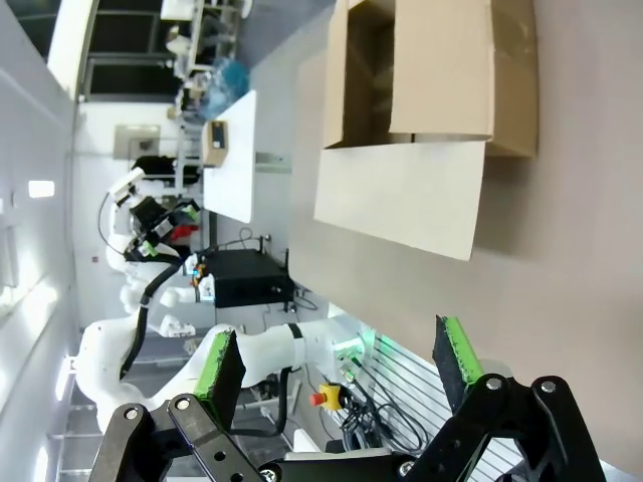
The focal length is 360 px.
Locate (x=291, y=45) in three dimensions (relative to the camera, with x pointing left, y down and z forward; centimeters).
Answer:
(25.0, -166.4, 268.1)

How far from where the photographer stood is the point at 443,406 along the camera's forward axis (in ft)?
2.274

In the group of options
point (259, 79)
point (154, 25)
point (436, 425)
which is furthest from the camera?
point (154, 25)

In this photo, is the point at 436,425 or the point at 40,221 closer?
the point at 436,425

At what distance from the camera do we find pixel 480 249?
464 millimetres

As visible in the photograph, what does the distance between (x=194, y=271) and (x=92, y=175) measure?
3.099m

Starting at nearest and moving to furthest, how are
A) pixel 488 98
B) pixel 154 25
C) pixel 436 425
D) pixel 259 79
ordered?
pixel 488 98
pixel 436 425
pixel 259 79
pixel 154 25

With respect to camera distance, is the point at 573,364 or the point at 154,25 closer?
the point at 573,364

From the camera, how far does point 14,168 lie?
271.1 centimetres

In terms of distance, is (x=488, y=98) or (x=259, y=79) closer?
(x=488, y=98)

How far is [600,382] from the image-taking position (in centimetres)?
30.1

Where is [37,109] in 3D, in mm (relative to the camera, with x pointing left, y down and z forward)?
(3187, -1554, 2993)

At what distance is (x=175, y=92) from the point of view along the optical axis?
14.606 feet

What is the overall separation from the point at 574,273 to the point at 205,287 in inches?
90.64

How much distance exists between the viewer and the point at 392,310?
638 mm

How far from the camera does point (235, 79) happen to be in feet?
10.366

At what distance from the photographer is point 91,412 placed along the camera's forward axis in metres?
3.682

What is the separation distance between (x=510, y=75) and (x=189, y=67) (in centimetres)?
386.3

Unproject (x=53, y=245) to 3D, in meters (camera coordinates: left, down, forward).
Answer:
(3.528, -0.042, 3.906)

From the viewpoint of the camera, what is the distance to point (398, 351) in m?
0.812

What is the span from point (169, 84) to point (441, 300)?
5050 millimetres

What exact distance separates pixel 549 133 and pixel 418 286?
0.314m

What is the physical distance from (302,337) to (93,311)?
211.03 inches
